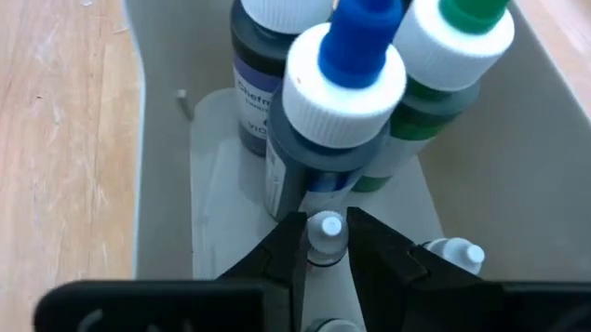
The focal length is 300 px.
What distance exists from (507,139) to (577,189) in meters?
0.029

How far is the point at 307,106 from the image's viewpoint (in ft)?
0.208

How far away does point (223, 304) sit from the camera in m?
0.036

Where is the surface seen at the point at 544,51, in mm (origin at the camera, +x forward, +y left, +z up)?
(97, -82, 38)

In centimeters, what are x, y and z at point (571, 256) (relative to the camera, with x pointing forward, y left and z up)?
(9.4, -8.8, -2.9)

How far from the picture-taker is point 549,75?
0.097 meters

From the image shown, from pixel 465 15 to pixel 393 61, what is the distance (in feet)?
0.073

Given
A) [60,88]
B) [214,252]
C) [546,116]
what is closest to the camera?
[546,116]

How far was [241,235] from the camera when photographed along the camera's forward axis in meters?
0.143

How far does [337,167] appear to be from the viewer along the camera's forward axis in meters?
0.078

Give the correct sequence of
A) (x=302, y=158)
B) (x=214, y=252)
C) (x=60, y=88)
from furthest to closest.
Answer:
1. (x=60, y=88)
2. (x=214, y=252)
3. (x=302, y=158)

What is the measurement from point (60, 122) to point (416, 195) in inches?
7.59

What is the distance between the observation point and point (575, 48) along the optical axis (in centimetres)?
22.7

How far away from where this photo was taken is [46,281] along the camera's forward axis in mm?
128

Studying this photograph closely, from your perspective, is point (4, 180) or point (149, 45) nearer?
point (149, 45)

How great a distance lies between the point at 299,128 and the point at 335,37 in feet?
0.074

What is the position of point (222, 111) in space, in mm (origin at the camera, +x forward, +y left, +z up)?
(168, 41, 31)

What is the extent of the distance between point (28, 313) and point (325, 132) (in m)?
0.145

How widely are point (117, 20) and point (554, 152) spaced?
0.771 feet

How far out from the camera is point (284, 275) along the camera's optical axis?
0.060 metres

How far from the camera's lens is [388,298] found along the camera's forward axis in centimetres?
6.8

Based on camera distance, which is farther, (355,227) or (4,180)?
(4,180)

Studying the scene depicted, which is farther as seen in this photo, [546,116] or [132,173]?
[132,173]
